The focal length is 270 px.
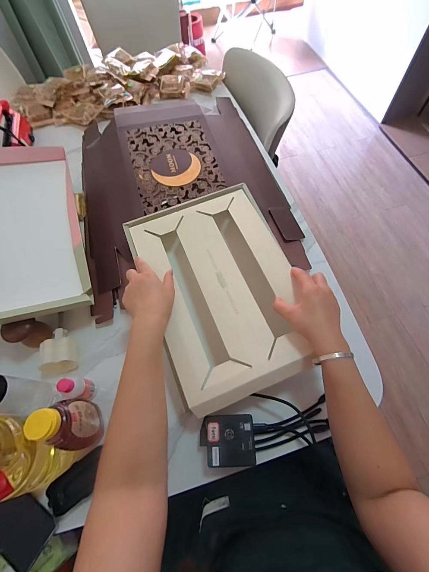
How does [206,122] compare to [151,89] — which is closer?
[206,122]

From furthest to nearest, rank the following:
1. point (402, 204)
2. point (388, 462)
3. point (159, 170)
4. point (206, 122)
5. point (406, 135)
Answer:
point (406, 135), point (402, 204), point (206, 122), point (159, 170), point (388, 462)

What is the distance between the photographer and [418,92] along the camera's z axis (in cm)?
167.5

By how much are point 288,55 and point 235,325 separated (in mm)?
2683

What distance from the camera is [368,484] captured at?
1.142ft

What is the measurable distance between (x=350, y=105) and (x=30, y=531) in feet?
8.408

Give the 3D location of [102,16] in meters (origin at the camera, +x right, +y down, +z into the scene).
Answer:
(-0.516, -1.239, 1.251)

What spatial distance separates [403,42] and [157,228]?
1.982m

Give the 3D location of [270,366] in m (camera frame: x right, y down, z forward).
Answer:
(0.091, 0.132, 0.444)

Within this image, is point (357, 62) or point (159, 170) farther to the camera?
point (357, 62)

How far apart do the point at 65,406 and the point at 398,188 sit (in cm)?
191.7

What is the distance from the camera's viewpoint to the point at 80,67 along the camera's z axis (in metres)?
0.927

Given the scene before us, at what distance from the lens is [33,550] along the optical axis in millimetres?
433

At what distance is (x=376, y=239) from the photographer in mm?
1456

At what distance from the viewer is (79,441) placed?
17.18 inches

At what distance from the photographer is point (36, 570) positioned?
49.3 centimetres

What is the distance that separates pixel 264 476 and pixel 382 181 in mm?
1767

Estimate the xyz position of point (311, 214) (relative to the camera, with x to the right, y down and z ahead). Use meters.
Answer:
(0.552, -0.409, 1.547)

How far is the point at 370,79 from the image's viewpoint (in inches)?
74.42

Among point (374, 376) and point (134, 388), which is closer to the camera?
point (134, 388)

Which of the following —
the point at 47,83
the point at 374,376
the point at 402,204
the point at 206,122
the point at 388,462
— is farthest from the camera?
the point at 402,204

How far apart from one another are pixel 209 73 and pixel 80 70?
0.438 meters

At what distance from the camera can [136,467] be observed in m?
0.325
